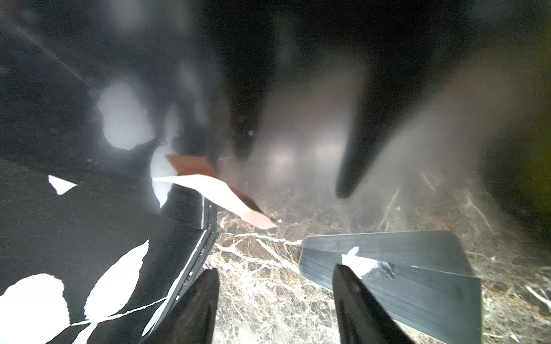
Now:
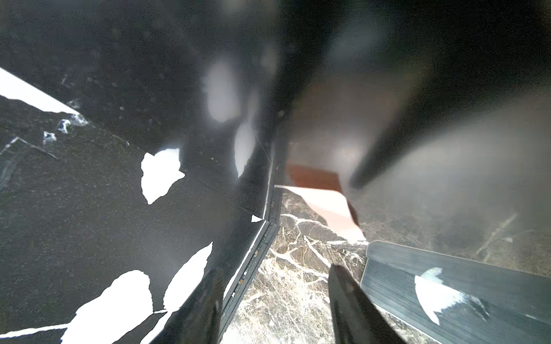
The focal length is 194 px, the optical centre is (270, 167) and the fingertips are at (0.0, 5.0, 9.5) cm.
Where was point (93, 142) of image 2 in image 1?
out of view
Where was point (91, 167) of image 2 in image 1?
out of view
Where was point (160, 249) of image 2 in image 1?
[77, 247]
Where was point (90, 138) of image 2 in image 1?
out of view
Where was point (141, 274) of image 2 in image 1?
[51, 279]
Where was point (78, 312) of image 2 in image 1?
out of view
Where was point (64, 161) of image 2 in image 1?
out of view
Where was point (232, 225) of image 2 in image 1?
[172, 226]
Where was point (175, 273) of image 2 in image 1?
[100, 276]
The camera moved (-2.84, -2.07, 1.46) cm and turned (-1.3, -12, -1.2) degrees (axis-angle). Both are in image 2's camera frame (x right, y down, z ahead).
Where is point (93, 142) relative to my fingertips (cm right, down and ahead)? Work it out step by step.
Match in image 1: out of view, so can't triangulate
Depth by eye ≈ 15.3 cm
Right of the camera = (x − centre x) × depth ÷ focal length = (93 − 270) × 15.3 ÷ 194 = -14.0 cm
Down from the camera = (y − centre y) × depth ÷ focal length = (142 − 167) × 15.3 ÷ 194 = -2.0 cm
Offset = (right, down, depth) − fingertips = (-14.0, -2.0, 15.3) − (0.0, 5.0, 9.5) = (-14.0, -7.0, 5.8) cm
Between the fingers? no
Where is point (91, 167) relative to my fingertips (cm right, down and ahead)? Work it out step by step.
Match in image 1: out of view, so can't triangulate
Depth by eye ≈ 15.6 cm
Right of the camera = (x − centre x) × depth ÷ focal length = (91 − 270) × 15.6 ÷ 194 = -14.4 cm
Down from the camera = (y − centre y) × depth ÷ focal length = (167 − 167) × 15.6 ÷ 194 = 0.0 cm
Offset = (right, down, depth) − fingertips = (-14.4, 0.0, 15.6) − (0.0, 5.0, 9.5) = (-14.4, -5.0, 6.1) cm
Between the fingers? no
